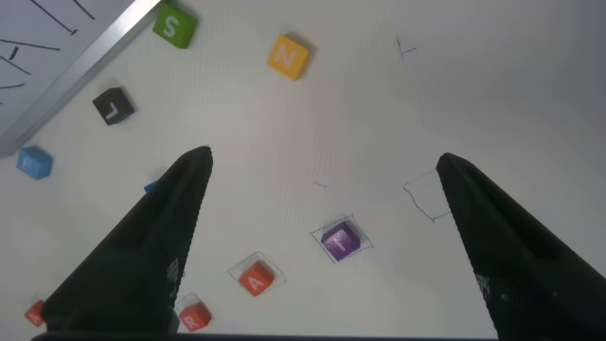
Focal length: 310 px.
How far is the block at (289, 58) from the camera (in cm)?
27.5
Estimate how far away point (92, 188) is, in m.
0.38
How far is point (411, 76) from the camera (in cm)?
26.9
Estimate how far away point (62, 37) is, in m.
0.28
